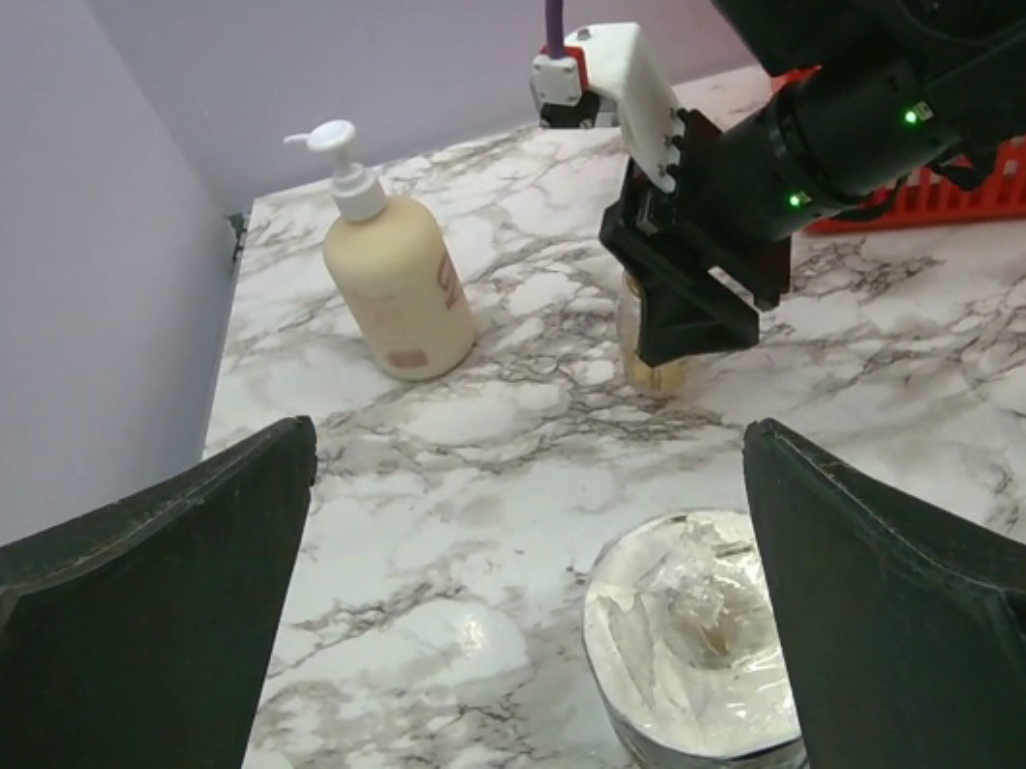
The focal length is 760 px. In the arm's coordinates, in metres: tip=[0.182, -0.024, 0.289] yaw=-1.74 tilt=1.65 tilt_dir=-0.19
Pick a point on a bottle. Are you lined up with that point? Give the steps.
Bottle: at (387, 256)
Going straight down, the gripper lands at: (641, 720)
Gap right in the image ≈ -0.137 m
Gap up in the image ≈ 0.277 m
Image right, in the arm's axes = (cos(yaw), sin(yaw)) = (cos(-1.74), sin(-1.74)) = (-0.168, -0.986)
Image up, in the arm's axes = (-sin(yaw), cos(yaw)) = (0.986, -0.168)
Move = gap right × image right + gap up × image up = -0.137 × (-0.168, -0.986) + 0.277 × (0.986, -0.168) = (0.296, 0.089) m
Goal = tip + move = (0.182, -0.024) + (0.296, 0.089) = (0.478, 0.065) m
Length of the move = √(0.296² + 0.089²) = 0.309 m
Lined up (within 0.02 m)? 0.309 ≥ 0.02, so no
